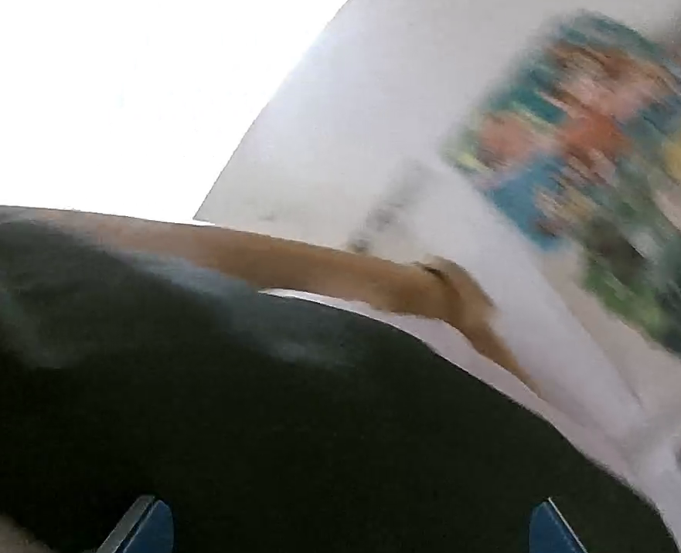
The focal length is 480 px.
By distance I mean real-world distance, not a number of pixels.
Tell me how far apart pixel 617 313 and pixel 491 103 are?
1.248ft

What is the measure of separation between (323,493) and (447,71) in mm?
782

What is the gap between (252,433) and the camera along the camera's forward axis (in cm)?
13.7

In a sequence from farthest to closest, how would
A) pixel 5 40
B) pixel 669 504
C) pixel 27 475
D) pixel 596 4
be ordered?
pixel 5 40 > pixel 596 4 > pixel 669 504 > pixel 27 475

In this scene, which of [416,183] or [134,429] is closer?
[134,429]

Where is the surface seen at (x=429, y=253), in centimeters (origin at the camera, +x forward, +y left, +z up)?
(75.1, -14.2, 3.9)

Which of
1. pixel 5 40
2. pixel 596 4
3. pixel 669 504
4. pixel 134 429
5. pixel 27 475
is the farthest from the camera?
pixel 5 40

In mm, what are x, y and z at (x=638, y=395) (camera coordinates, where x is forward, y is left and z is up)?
(522, -399, -141)

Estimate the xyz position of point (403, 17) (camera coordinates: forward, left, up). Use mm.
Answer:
(833, -119, 523)

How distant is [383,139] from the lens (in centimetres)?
83.7

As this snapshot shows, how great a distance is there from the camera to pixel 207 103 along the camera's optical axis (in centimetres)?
113.0

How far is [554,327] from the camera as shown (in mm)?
609

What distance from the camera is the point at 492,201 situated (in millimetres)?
689

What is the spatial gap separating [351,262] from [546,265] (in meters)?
0.328

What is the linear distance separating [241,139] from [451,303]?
0.759 metres

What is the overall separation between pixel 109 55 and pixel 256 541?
1.211 m

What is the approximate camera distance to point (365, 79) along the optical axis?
0.879 metres

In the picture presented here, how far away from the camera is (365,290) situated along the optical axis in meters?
0.450

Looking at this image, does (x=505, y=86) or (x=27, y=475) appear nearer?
(x=27, y=475)

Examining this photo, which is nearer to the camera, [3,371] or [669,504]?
[3,371]

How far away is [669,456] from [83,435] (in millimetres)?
655

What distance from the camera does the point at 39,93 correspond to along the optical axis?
3.127ft

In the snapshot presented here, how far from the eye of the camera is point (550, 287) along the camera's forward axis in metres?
0.619
